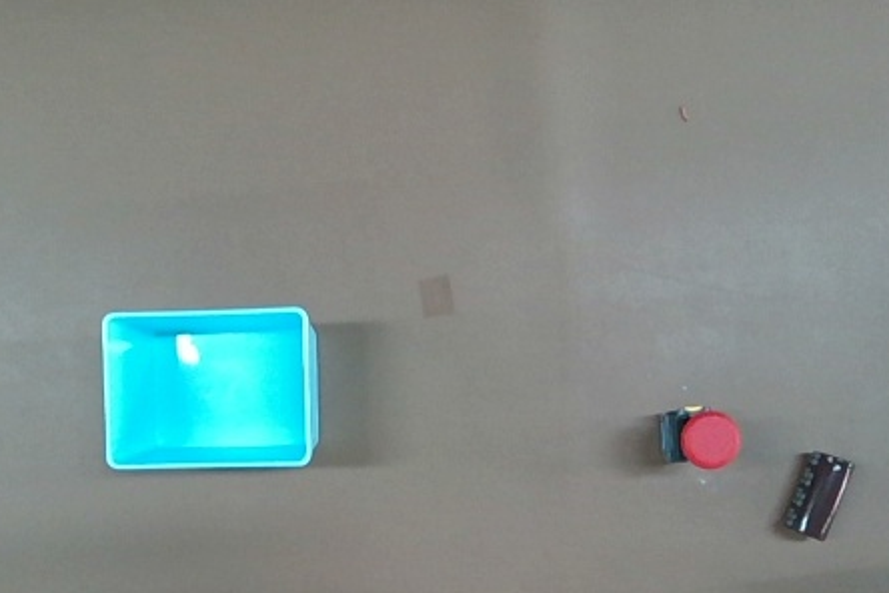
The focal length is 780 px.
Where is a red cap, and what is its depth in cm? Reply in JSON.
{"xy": [711, 435], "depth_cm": 50.9}
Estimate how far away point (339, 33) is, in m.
0.591
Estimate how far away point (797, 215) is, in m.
0.579
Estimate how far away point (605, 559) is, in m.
0.591
